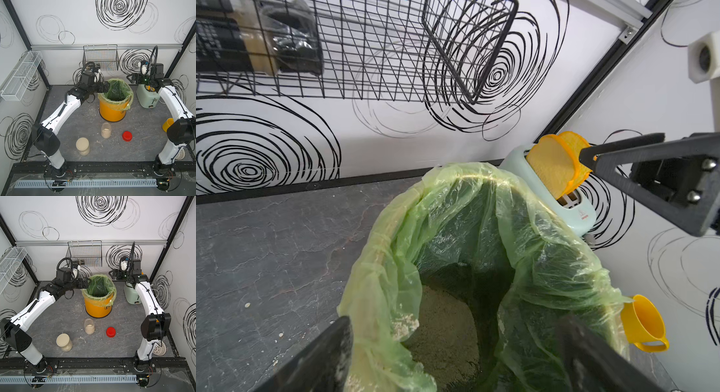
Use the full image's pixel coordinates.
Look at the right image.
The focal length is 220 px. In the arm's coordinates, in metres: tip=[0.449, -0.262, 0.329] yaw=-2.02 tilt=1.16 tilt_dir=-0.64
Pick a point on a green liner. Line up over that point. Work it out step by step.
Green liner: pixel (449, 210)
Spot straight below the gripper: (373, 361)
Offset right in the picture: about 0.029 m
Offset up in the picture: about 0.116 m
Picture right, in the arm's axes = (cos(yaw), sin(yaw)) = (cos(-2.02), sin(-2.02)) = (-0.434, -0.901)
Picture up, in the arm's axes = (-sin(yaw), cos(yaw)) = (0.901, -0.434)
Move = offset right * picture right + offset up * picture up = 0.029 * (-0.434, -0.901) + 0.116 * (0.901, -0.434) = (0.092, -0.076) m
Goal = tip + move = (0.449, -0.262) + (0.092, -0.076) = (0.541, -0.338) m
Distance to move = sqrt(0.092^2 + (-0.076)^2) = 0.119 m
Lined up to begin with (within 0.02 m)? 0.119 >= 0.02, so no
